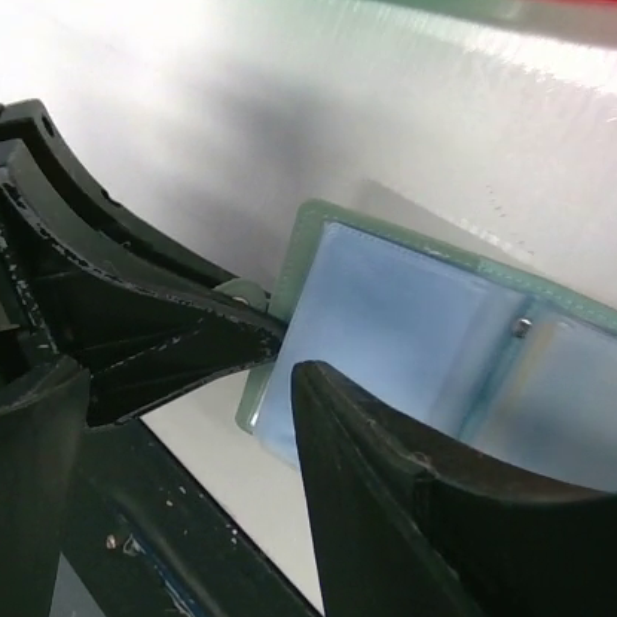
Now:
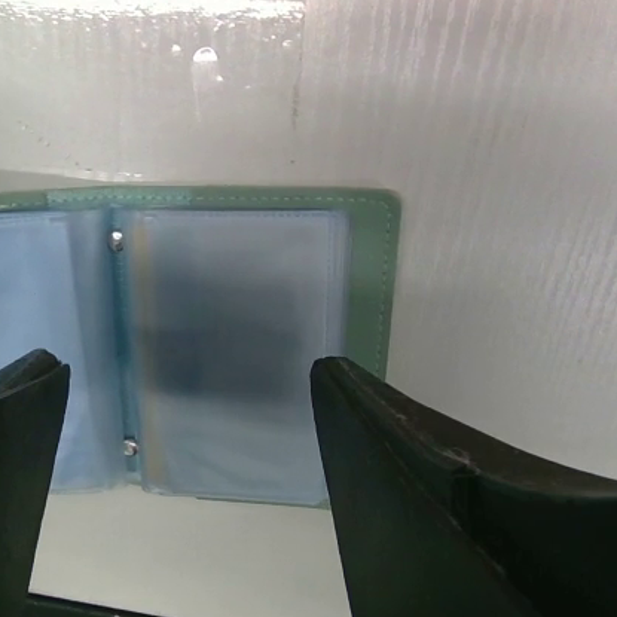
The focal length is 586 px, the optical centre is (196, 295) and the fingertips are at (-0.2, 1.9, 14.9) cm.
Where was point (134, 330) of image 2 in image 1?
[493, 409]
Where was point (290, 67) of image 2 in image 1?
out of view
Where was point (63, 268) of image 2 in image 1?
[459, 326]
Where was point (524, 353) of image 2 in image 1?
out of view
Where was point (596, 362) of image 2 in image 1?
out of view
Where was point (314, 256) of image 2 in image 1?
out of view
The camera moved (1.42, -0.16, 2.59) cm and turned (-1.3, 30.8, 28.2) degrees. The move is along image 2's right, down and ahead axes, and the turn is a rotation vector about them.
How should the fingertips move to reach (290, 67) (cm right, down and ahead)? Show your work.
Match in image 1: out of view, so can't triangulate
Depth by eye ≈ 15.5 cm
Right of the camera = (x - centre x) * depth / focal length = (290 - 196) * 15.5 / 586 = 2.5 cm
Down from the camera = (y - centre y) * depth / focal length = (67 - 295) * 15.5 / 586 = -6.0 cm
Offset = (right, down, depth) - fingertips = (2.5, -6.0, 15.5) - (-0.2, 1.9, 14.9) = (2.7, -7.9, 0.6) cm
Is that point where the fingertips would close? no
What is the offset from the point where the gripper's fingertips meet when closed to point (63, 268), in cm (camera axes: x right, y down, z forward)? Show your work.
Match in image 1: (459, 326)
Lens distortion: small
Without the rotation = (459, 326) rotated by (1.3, -30.8, -28.2) degrees = (122, 267)
Parallax in x = 122 - 63 = 59 px
Pixels from centre = 122 - 196 = -74 px
Depth = (focal length * move right - pixels from centre * move ahead) / parallax = (586 * 1.42 - (-74) * 2.59) / 59 = (832.12 - (-191.66)) / 59 = 1023.78 / 59 = 17.4 cm
Right of the camera = (x - centre x) * depth / focal length = (63 - 196) * 17.4 / 586 = -3.9 cm
Down from the camera = (y - centre y) * depth / focal length = (268 - 295) * 17.4 / 586 = -0.8 cm
Offset = (right, down, depth) - fingertips = (-3.9, -0.8, 17.4) - (-0.2, 1.9, 14.9) = (-3.7, -2.7, 2.5) cm
Is that point where the fingertips would close? no
